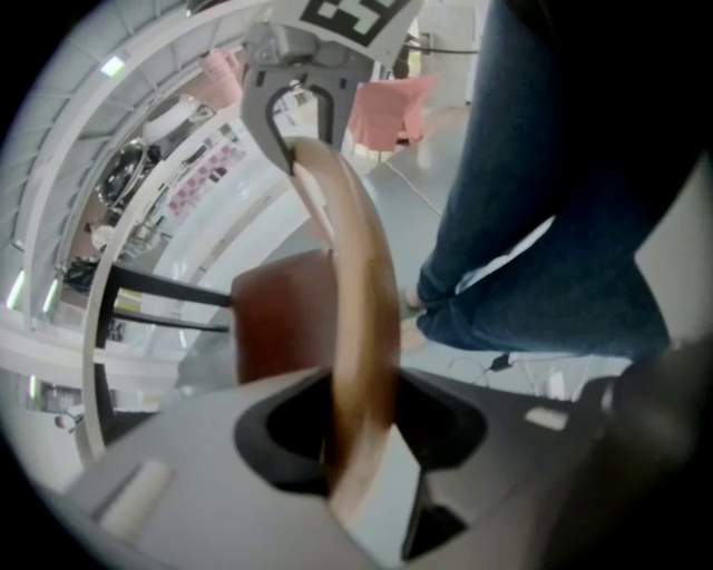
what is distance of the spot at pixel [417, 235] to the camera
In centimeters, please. 89.9 cm
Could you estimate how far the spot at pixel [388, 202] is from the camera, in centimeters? 100.8 cm
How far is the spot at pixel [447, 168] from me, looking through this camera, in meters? 0.987 m
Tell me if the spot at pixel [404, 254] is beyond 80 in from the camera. No
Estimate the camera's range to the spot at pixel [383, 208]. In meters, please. 0.997 m
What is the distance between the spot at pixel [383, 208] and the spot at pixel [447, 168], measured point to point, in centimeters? 61.2 cm
